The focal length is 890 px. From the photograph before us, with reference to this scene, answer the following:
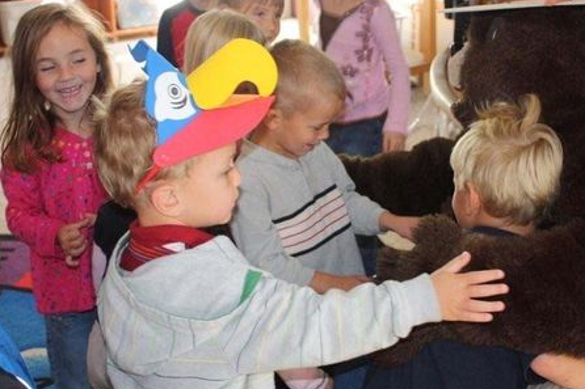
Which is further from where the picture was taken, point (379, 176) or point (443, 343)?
point (379, 176)

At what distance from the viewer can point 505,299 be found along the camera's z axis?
129 cm

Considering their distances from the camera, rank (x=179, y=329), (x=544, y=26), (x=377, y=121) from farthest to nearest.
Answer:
(x=377, y=121) → (x=544, y=26) → (x=179, y=329)

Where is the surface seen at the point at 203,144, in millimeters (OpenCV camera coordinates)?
(-118, -67, 1186)

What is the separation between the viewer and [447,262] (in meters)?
1.31

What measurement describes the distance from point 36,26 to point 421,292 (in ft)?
3.62

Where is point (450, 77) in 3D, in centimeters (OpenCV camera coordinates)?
(53, -39, 295)

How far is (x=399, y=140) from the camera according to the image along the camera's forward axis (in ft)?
8.28

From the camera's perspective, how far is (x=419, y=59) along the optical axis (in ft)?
15.7

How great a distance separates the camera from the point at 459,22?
132 inches

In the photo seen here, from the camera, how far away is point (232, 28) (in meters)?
1.74

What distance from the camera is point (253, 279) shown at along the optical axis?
1.19m

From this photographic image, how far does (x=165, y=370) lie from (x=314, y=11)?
1.96m

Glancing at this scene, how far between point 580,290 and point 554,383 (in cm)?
18

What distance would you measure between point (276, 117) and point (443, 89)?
1532mm

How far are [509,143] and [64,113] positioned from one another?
1.00 metres

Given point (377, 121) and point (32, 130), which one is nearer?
point (32, 130)

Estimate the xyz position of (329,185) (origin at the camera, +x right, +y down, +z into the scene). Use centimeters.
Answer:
(8, -2, 180)

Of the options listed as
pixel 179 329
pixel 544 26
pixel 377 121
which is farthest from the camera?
pixel 377 121

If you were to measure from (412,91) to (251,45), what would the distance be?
3.58 metres

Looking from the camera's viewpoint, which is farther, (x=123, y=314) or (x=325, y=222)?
(x=325, y=222)

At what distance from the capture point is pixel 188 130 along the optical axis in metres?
1.18

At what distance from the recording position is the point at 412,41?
15.9 ft
